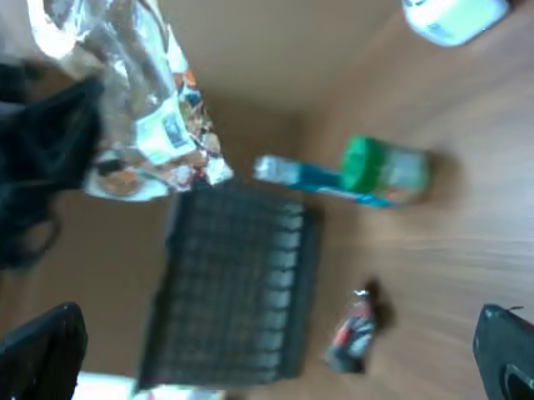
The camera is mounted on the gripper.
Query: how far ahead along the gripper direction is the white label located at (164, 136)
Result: Around 21.0 centimetres forward.
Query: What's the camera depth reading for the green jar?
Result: The camera is 44.3 centimetres from the green jar.
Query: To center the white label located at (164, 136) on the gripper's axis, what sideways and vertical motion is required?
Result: The in-plane displacement from the gripper axis to the white label located at (164, 136) amounts to 8.7 centimetres to the left and 2.7 centimetres down.
